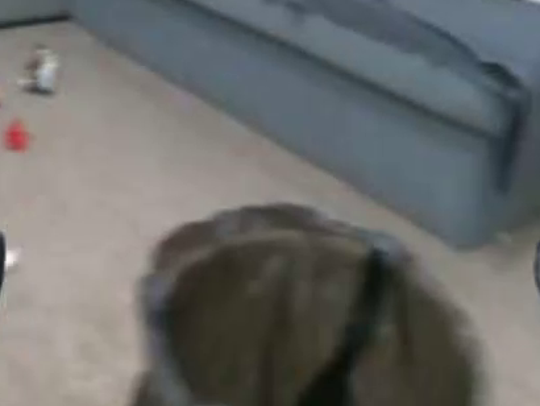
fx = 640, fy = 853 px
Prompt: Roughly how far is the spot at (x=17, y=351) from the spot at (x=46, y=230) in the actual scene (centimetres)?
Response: 27.0 cm.

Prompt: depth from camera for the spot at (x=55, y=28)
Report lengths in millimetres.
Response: 1859 mm.

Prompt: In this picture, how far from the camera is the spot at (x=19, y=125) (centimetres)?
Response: 132.0 cm.

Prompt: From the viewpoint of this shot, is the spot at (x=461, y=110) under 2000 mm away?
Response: Yes.

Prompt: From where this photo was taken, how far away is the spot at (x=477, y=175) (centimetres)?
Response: 111.1 cm.

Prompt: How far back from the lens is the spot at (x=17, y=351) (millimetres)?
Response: 785 mm.

